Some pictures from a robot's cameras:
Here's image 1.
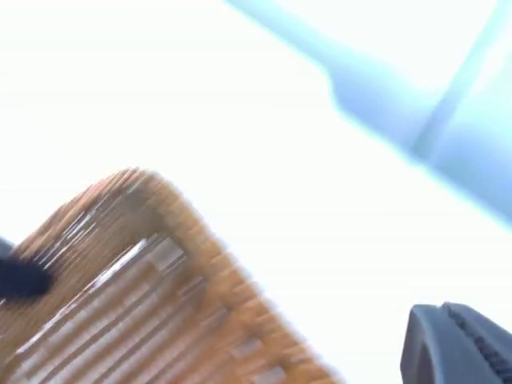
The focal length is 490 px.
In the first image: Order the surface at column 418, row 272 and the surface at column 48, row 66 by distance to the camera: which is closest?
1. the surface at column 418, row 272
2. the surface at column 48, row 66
1. the surface at column 418, row 272
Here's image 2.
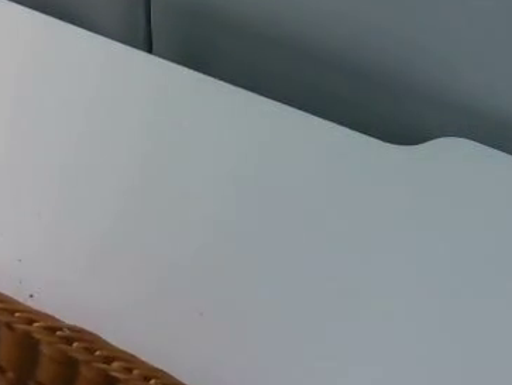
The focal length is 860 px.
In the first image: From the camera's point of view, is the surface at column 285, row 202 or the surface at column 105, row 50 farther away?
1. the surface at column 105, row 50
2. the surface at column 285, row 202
1. the surface at column 105, row 50
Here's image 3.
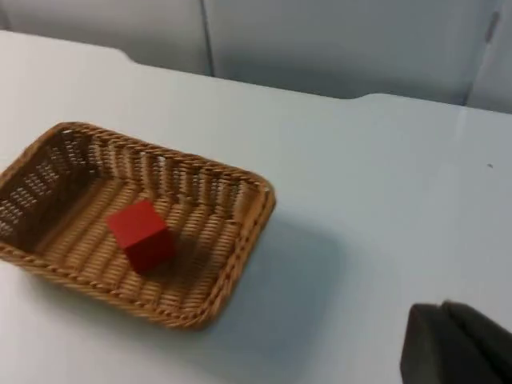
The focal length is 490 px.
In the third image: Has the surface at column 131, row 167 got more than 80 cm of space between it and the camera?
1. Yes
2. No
2. No
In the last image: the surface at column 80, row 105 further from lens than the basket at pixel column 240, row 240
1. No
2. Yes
2. Yes
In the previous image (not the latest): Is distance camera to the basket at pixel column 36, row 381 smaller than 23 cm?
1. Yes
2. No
2. No
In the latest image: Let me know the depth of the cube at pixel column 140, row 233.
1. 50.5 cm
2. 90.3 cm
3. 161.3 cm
1. 50.5 cm
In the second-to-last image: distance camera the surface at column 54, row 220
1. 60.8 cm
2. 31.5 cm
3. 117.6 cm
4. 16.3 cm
1. 60.8 cm
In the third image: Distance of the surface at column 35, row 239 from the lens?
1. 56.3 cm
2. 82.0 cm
1. 56.3 cm
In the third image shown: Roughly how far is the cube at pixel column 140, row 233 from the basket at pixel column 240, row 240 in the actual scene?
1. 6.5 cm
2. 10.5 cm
2. 10.5 cm
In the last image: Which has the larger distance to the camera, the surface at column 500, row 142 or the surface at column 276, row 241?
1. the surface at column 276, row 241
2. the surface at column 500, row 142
2. the surface at column 500, row 142
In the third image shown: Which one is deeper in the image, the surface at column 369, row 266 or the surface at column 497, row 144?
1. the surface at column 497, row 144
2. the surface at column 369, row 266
1. the surface at column 497, row 144
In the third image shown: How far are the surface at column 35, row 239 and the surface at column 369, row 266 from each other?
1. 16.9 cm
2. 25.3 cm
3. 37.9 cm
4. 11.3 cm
3. 37.9 cm
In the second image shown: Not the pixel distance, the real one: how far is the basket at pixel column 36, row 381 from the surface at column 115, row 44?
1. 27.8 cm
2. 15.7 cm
1. 27.8 cm
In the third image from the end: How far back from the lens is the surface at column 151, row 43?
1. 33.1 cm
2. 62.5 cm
2. 62.5 cm
